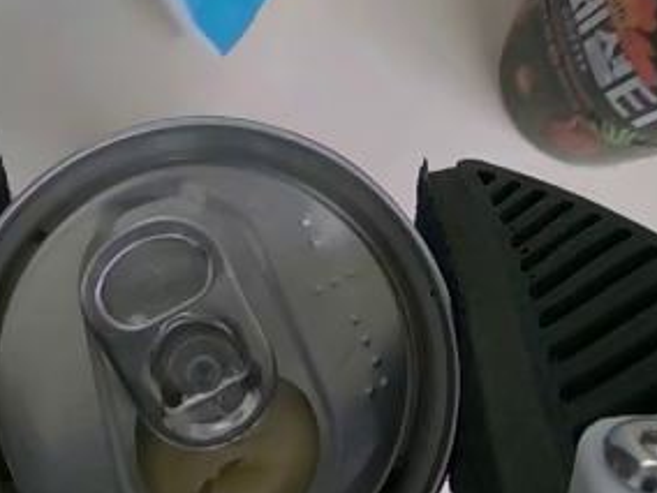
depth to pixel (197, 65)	292 millimetres
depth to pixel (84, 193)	99 millimetres
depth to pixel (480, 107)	304 millimetres
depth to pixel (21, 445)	95 millimetres
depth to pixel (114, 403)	96 millimetres
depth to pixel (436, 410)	99 millimetres
